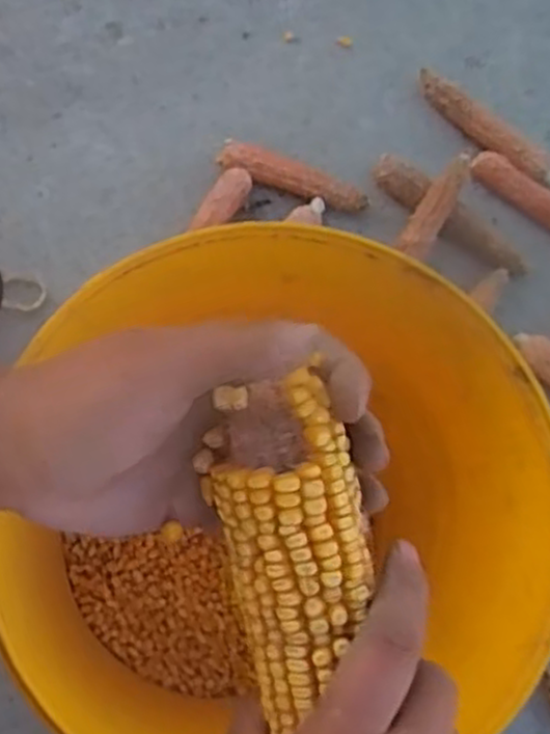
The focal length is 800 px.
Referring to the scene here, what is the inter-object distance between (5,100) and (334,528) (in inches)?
26.42

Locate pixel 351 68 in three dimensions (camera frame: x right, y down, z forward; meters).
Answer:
(0.073, -0.305, 0.863)

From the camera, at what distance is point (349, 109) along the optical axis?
2.785 feet

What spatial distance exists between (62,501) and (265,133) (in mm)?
633

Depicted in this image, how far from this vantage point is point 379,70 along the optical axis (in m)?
0.866

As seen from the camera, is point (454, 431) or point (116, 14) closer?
point (454, 431)

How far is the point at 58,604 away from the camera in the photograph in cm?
49.3

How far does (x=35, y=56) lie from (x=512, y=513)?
0.632 m

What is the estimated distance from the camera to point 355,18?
886mm

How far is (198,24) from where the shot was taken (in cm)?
85.0

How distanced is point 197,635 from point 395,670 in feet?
1.268

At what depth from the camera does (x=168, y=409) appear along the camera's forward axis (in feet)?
0.822

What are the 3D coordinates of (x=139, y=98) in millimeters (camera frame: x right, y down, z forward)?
(-138, -266, 807)

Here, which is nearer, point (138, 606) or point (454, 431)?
point (454, 431)

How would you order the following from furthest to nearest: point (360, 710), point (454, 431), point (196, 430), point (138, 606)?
point (138, 606)
point (454, 431)
point (196, 430)
point (360, 710)

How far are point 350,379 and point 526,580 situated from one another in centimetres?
22.8

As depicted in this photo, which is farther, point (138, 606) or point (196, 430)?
point (138, 606)

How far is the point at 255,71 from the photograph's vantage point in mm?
847

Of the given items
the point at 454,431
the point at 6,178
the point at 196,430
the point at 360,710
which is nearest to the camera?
the point at 360,710

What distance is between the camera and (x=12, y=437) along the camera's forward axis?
249 mm

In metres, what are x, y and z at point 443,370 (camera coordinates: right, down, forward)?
(0.099, 0.003, 0.501)

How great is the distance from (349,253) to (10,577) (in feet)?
0.837

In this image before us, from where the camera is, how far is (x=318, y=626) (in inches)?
10.44
